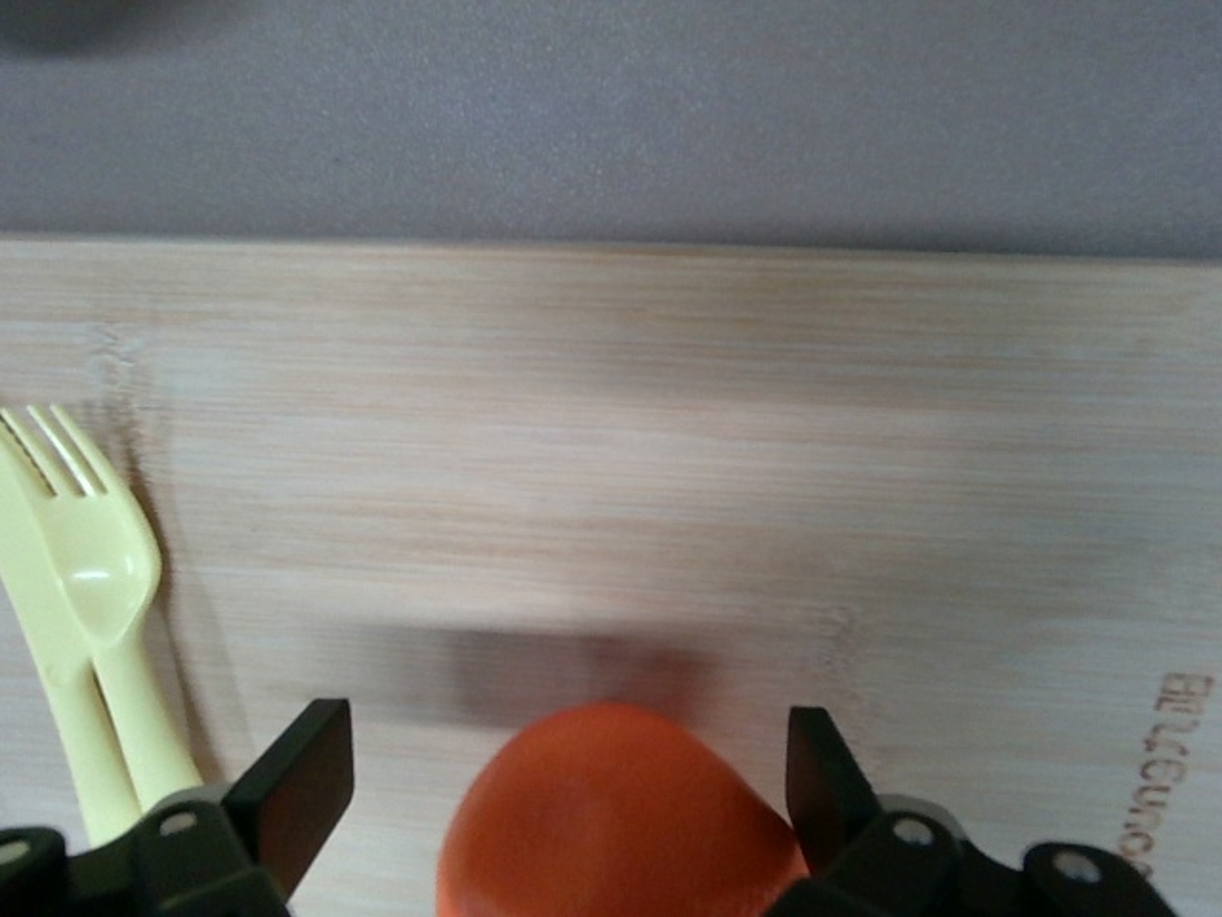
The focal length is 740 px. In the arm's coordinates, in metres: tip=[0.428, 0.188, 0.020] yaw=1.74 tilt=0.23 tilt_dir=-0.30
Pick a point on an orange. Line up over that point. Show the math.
Orange: at (611, 822)
Going straight down, the gripper lands at: (570, 746)
Error right in the image ≈ 0.014 m
Error up in the image ≈ 0.011 m (measured parallel to the ground, though from here the point appears below the landing spot)
Image right, in the arm's axes = (cos(yaw), sin(yaw)) = (cos(1.74), sin(1.74)) = (-0.168, 0.986)
Image up, in the arm's axes = (-sin(yaw), cos(yaw)) = (-0.986, -0.168)
Move = error right · image right + error up · image up = 0.014 · (-0.168, 0.986) + 0.011 · (-0.986, -0.168) = (-0.013, 0.012) m
Target = tip + move = (0.428, 0.188) + (-0.013, 0.012) = (0.415, 0.200) m
Distance to move = √((-0.013)² + 0.012²) = 0.018 m
Already lined up (within 0.02 m)? 0.018 < 0.02, so yes
